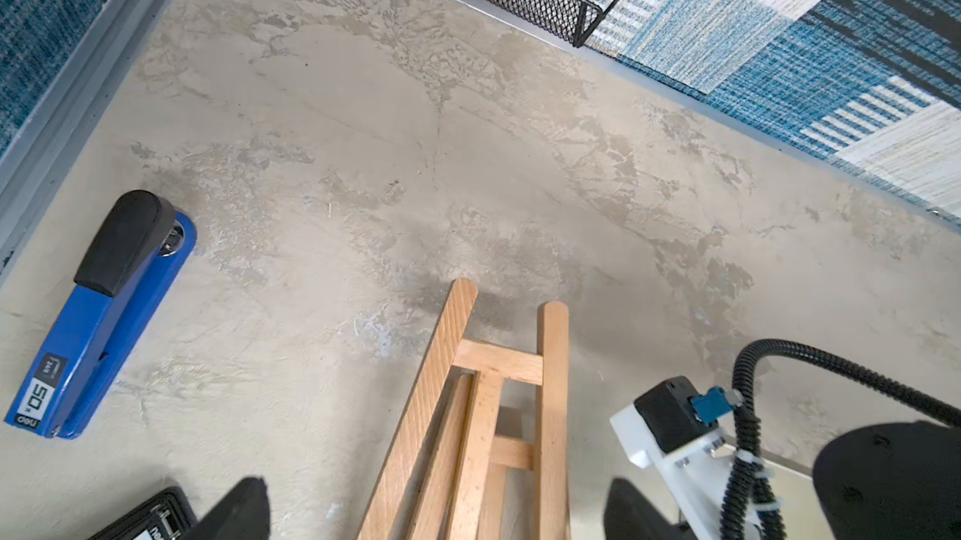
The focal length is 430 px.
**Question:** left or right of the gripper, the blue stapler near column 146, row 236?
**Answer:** left

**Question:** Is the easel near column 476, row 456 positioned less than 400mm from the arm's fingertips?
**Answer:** Yep.

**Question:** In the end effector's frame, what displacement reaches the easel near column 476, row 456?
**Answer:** Right 24mm, down 158mm, forward 142mm.

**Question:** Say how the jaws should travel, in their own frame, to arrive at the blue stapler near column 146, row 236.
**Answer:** Left 184mm, down 24mm, forward 184mm.

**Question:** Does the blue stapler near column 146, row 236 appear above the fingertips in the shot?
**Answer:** Yep.

